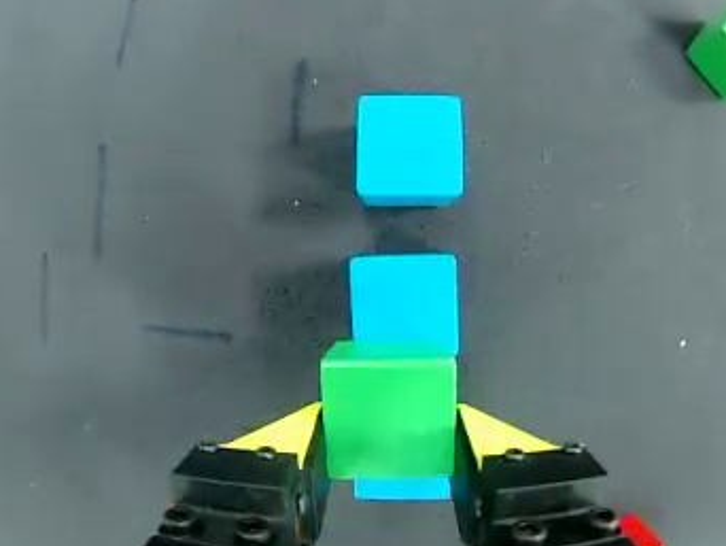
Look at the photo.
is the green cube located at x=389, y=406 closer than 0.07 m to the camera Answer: Nope.
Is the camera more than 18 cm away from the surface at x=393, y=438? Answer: Nope.
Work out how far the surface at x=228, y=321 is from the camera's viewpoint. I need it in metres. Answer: Roughly 0.158 m.
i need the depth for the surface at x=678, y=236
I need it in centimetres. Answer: Roughly 14.6 cm.
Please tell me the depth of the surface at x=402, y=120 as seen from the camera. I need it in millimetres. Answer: Roughly 122 mm.
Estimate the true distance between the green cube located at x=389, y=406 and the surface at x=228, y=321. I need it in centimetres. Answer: Roughly 8.4 cm.
